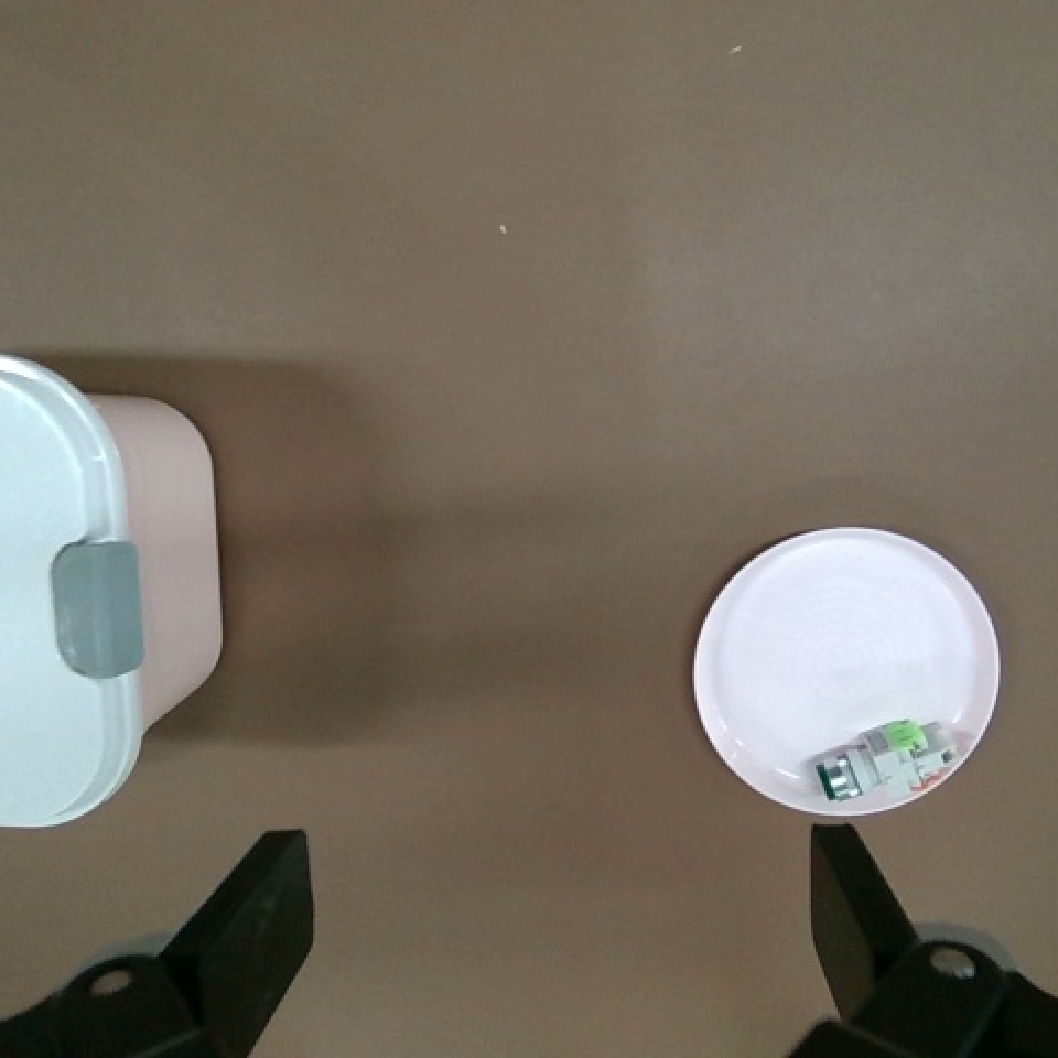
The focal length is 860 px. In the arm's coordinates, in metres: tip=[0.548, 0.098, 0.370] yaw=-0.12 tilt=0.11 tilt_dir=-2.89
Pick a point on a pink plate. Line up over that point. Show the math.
Pink plate: at (843, 629)
Going straight down, the gripper lands at: (658, 534)
Error right in the picture ~ 0.115 m
Error up in the picture ~ -0.059 m
Picture right, in the arm's axes = (cos(yaw), sin(yaw)) = (cos(-0.12), sin(-0.12)) = (0.993, -0.120)
Picture up, in the arm's axes = (-sin(yaw), cos(yaw)) = (0.120, 0.993)
Move = error right * picture right + error up * picture up = 0.115 * (0.993, -0.120) + (-0.059) * (0.120, 0.993) = (0.107, -0.072) m
New position = tip + move = (0.548, 0.098) + (0.107, -0.072) = (0.655, 0.026) m
Length of the move = sqrt(0.107**2 + (-0.072)**2) = 0.129 m
Already lined up (within 0.02 m)? 0.129 >= 0.02, so no
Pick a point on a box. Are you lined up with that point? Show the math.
Box: at (7, 598)
Going straight down, the gripper lands at: (658, 534)
Error right in the picture ~ -0.304 m
Error up in the picture ~ -0.007 m
Picture right, in the arm's axes = (cos(yaw), sin(yaw)) = (cos(-0.12), sin(-0.12)) = (0.993, -0.120)
Picture up, in the arm's axes = (-sin(yaw), cos(yaw)) = (0.120, 0.993)
Move = error right * picture right + error up * picture up = -0.304 * (0.993, -0.120) + (-0.007) * (0.120, 0.993) = (-0.303, 0.030) m
New position = tip + move = (0.548, 0.098) + (-0.303, 0.030) = (0.245, 0.128) m
Length of the move = sqrt((-0.303)**2 + 0.030**2) = 0.304 m
Lined up (within 0.02 m)? 0.304 >= 0.02, so no
